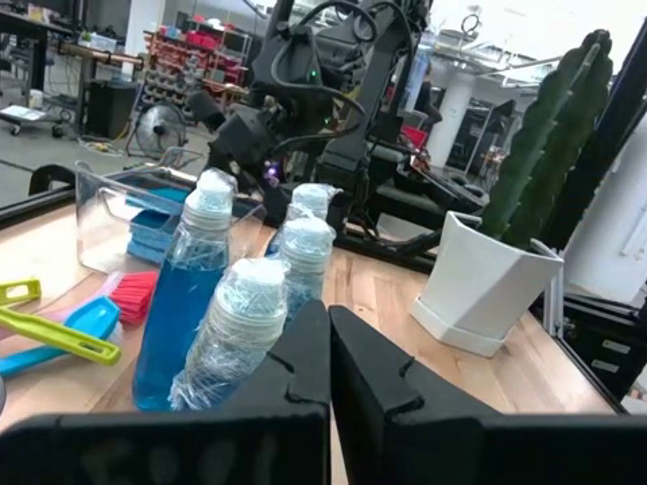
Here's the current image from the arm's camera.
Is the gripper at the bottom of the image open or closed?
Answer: The gripper appears to be closed.
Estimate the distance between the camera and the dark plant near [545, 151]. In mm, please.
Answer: about 474 mm
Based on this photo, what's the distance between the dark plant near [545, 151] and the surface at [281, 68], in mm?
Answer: about 289 mm
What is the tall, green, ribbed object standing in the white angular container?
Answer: A potted cactus.
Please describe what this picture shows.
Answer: The picture shows a wooden tabletop in a workshop or laboratory, holding plastic-wrapped bottles, brightly coloured cleaning tools, a clear bin and a potted plant, with robotic equipment behind it and black gripper fingers in the foreground.
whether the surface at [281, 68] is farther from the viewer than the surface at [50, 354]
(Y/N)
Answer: Y
